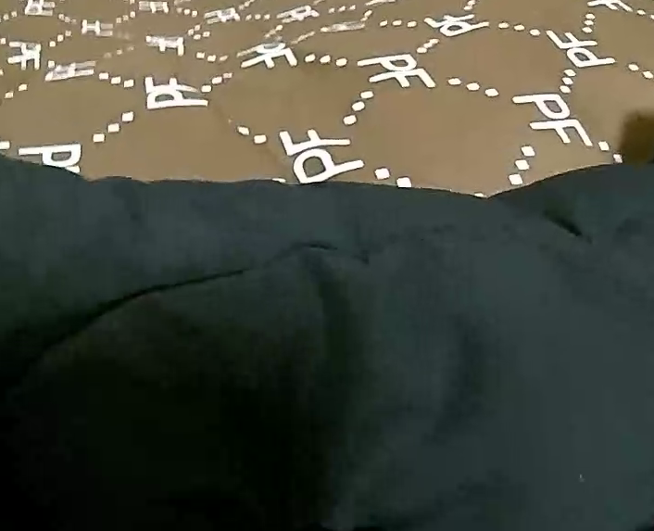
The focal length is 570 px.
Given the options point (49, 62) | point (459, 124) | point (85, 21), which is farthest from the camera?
point (85, 21)

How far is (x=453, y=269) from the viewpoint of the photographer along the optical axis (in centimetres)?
13.2

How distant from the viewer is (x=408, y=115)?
0.238 metres

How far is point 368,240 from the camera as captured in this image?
13.7 cm

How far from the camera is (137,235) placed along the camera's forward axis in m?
0.127

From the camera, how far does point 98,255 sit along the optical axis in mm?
122

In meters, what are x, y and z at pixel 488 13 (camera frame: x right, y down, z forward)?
(0.093, -0.155, 0.305)

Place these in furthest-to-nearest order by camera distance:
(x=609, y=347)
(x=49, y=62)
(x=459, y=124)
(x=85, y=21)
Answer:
(x=85, y=21) > (x=49, y=62) > (x=459, y=124) > (x=609, y=347)

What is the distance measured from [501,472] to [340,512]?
0.038 metres

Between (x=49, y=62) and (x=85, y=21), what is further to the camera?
(x=85, y=21)

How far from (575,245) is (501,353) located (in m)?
0.045

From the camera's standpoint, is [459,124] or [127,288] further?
[459,124]

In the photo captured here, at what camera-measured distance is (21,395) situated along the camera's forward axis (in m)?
0.106

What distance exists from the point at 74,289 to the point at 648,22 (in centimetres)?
35.0

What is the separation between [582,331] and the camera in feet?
0.425

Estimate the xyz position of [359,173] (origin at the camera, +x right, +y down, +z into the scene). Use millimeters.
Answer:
(12, -36, 216)

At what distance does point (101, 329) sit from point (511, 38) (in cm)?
26.3

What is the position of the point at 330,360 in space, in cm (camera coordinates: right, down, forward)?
(0.1, 2.0, 11.7)

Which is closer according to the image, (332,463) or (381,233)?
(332,463)

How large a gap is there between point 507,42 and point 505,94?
0.181 ft

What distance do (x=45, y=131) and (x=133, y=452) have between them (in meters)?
0.164

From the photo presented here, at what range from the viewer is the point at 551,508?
0.380ft

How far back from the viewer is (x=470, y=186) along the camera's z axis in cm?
20.9
